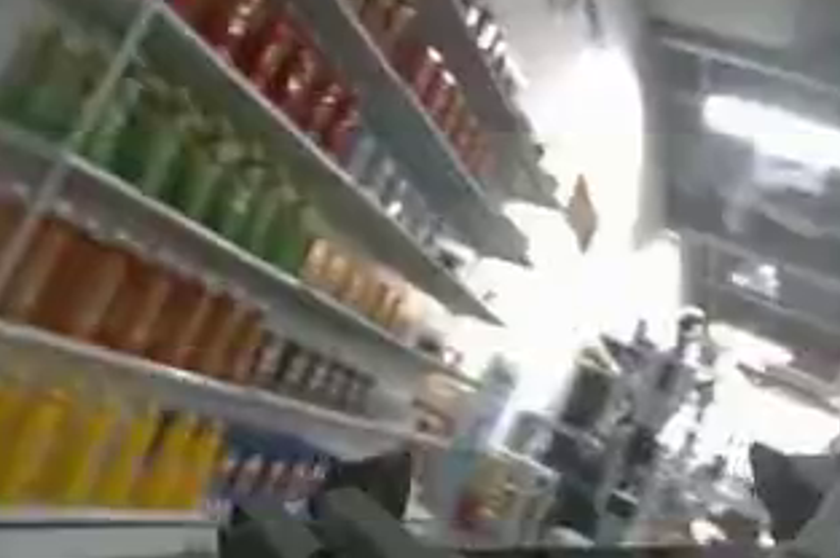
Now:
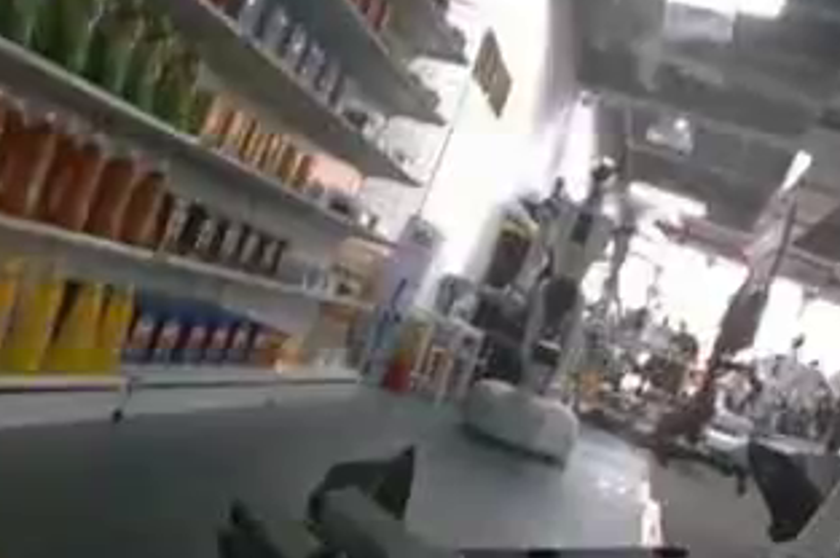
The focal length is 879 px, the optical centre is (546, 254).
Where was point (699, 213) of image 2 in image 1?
[783, 359]
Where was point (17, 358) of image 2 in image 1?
[107, 491]
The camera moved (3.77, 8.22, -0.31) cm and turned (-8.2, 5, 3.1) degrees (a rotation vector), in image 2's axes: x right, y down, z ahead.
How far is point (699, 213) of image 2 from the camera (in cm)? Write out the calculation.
Same point in image 1: (783, 359)
Lens distortion: small
Without the rotation = (783, 359) rotated by (8.2, -5, -3.1) degrees = (703, 221)
Disparity in y = 221 - 213 = 8 px, too small to triangulate
Depth by eye ≈ 679.0 cm
